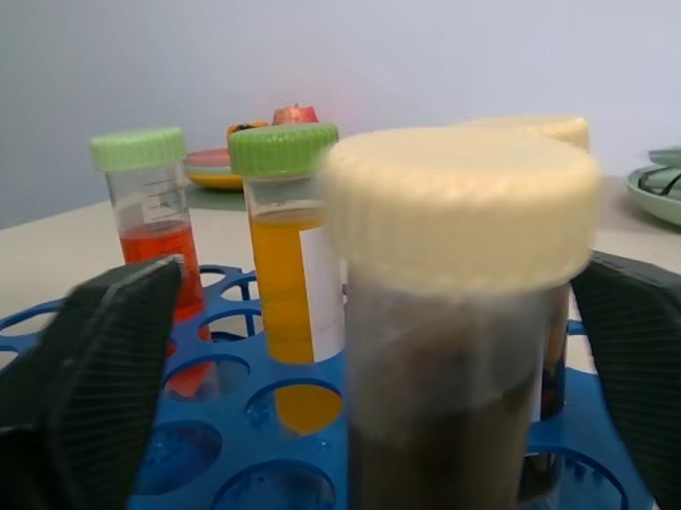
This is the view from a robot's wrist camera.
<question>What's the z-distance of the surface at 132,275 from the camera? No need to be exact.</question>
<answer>Around 79 millimeters.</answer>
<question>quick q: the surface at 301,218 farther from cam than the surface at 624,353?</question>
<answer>Yep.</answer>
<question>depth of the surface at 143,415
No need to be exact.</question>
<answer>Around 76 millimeters.</answer>
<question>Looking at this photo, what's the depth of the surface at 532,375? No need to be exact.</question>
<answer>Around 68 millimeters.</answer>
